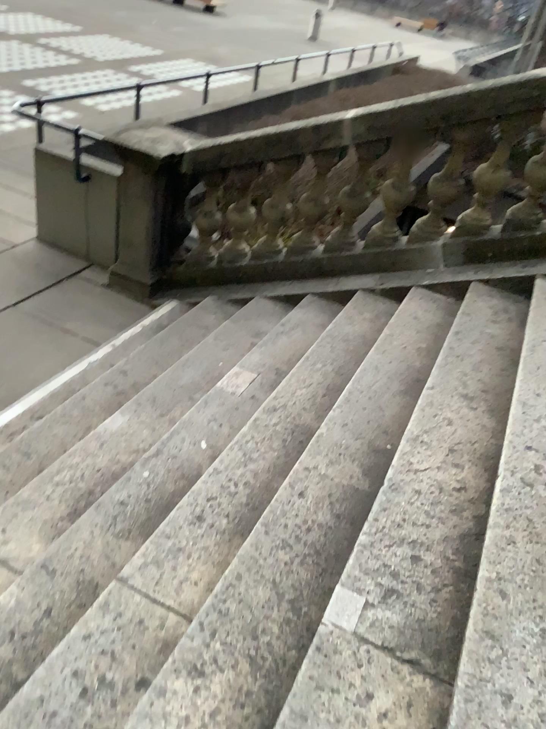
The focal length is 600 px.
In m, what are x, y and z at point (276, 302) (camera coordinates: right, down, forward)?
(0.03, -0.37, 4.11)

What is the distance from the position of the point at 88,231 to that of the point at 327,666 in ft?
13.5

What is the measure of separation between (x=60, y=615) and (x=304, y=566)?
77cm

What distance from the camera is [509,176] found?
3461mm

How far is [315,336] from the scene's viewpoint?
11.2 ft

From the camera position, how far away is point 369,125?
3588 mm

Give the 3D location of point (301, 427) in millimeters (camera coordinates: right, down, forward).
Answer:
(126, 302, 2586)

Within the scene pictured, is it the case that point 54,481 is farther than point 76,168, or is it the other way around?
point 76,168

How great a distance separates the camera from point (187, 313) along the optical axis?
4176 millimetres

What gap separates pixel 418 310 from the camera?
134 inches

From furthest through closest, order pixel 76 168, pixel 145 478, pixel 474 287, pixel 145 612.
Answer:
1. pixel 76 168
2. pixel 474 287
3. pixel 145 478
4. pixel 145 612

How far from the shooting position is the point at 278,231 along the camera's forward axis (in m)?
4.18

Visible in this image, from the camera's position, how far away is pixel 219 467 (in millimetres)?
2309

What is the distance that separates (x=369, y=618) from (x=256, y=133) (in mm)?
3125

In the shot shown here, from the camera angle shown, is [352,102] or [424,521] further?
[352,102]

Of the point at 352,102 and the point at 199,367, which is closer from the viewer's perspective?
the point at 199,367

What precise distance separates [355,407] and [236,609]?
1106mm

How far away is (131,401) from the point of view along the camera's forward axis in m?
3.07

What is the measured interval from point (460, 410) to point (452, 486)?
1.54ft

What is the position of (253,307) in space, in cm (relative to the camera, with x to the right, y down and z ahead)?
(-13, -33, 406)

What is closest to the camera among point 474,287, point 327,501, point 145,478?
point 327,501

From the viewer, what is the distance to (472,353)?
281cm

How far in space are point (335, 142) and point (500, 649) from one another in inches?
121
